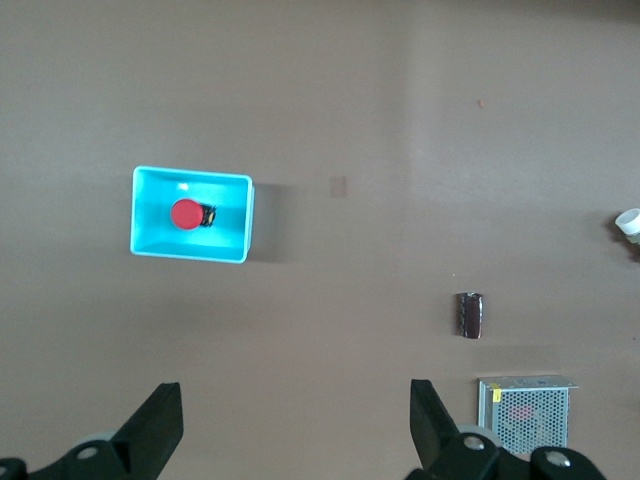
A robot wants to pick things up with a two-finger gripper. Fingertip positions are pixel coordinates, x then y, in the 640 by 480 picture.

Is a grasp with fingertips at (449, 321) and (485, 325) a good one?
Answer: Yes

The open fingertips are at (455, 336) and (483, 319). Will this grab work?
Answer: Yes

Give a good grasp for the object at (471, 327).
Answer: [[452, 313], [483, 313]]

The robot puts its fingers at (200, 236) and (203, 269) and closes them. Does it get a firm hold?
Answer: Yes

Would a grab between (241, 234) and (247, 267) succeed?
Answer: No

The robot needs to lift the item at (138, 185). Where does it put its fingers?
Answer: [[194, 263], [196, 242]]

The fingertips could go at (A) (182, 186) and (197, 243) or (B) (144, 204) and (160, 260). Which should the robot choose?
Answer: A

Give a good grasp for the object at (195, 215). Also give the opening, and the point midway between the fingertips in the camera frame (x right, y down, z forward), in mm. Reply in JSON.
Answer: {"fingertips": [[192, 191], [195, 237]], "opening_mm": 59, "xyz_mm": [-166, -39, 497]}

